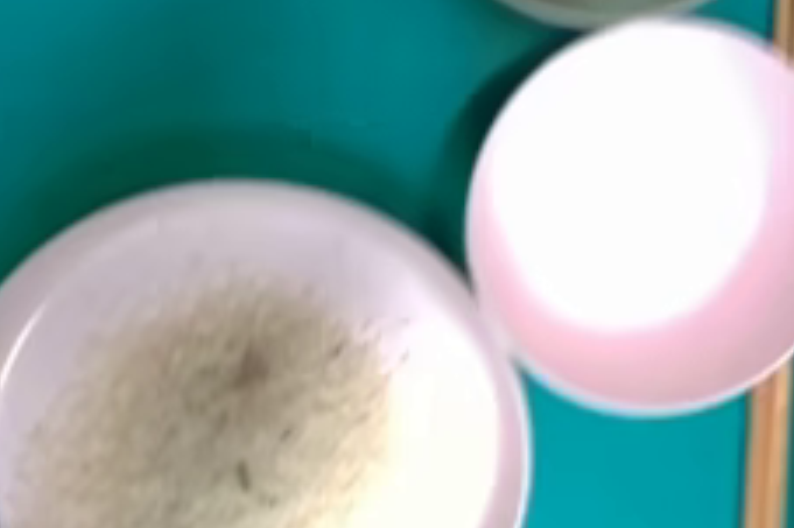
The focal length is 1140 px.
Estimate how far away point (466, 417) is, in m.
0.383
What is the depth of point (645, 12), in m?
0.334
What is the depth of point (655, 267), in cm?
38.8
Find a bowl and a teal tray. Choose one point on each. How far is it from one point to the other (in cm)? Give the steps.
Bowl: at (659, 225), depth ≈ 38.6 cm
Teal tray: at (194, 15), depth ≈ 36.0 cm
Difference in the image plane ≈ 16.6 cm
Depth difference = 38.6 - 36.0 = 2.6 cm
Distance = √(difference in the image plane² + depth difference²) = √(16.6² + 2.6²) = 16.8 cm
